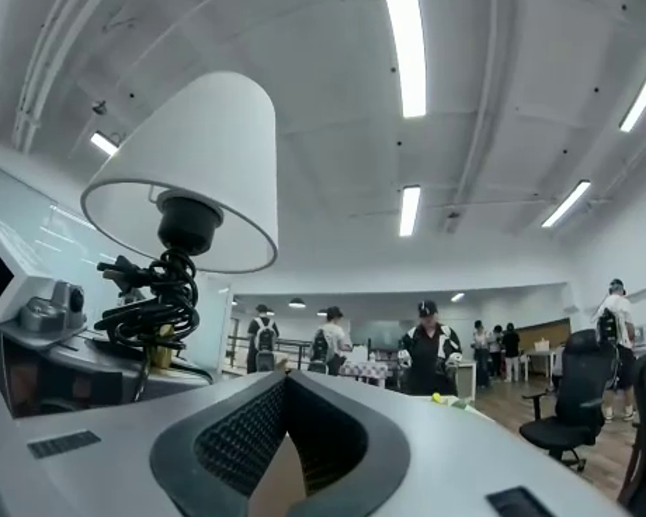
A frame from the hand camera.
Which one is less deep in the scene, pixel (409, 217) or pixel (245, 285)? pixel (409, 217)
Which one is less deep in the scene, pixel (424, 100) or pixel (482, 158)? pixel (424, 100)
Which one is less deep in the scene, pixel (287, 121) or pixel (347, 201)? pixel (287, 121)
How far apart are pixel (221, 330) and pixel (482, 158) in real space, point to point? 5.87 m
Where along the depth axis is pixel (221, 330), counting from the camera? 4.47 m
What's the spatial distance between pixel (287, 121) and pixel (424, 100)? 1.67 m
